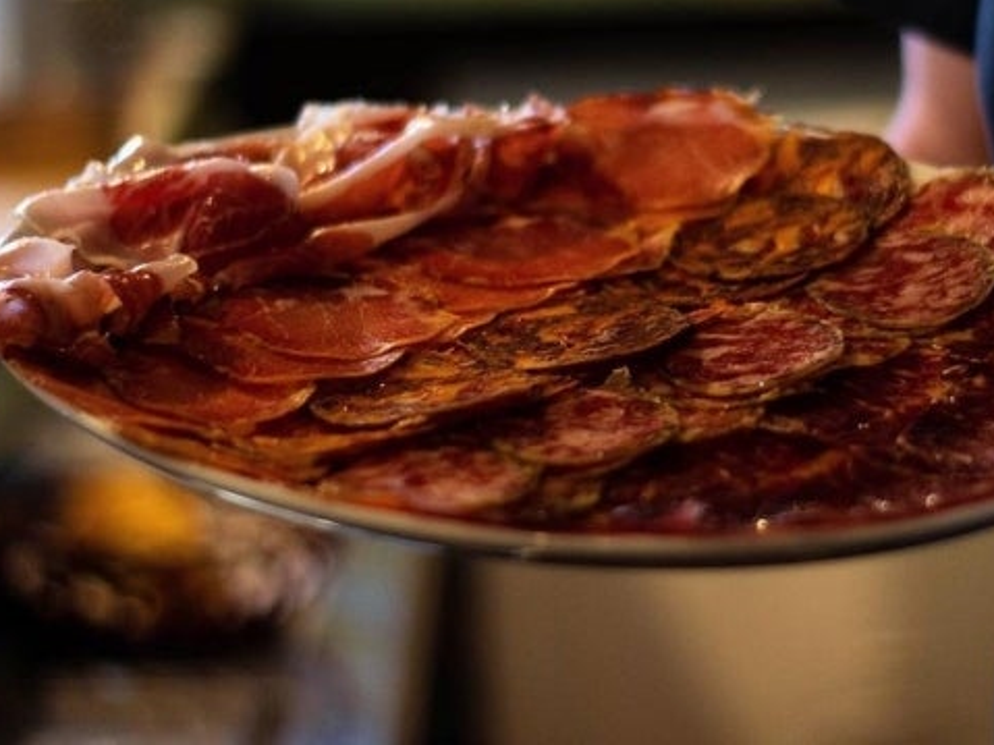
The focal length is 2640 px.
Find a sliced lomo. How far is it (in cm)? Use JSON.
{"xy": [434, 391], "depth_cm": 69.3}
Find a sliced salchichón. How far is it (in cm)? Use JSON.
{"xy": [752, 351], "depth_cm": 70.7}
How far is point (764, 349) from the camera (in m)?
0.706
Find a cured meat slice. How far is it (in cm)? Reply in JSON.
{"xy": [171, 212], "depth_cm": 75.7}
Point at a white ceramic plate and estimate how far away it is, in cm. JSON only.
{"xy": [629, 546], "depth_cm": 61.7}
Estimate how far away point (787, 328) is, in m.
0.718
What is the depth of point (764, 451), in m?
0.663
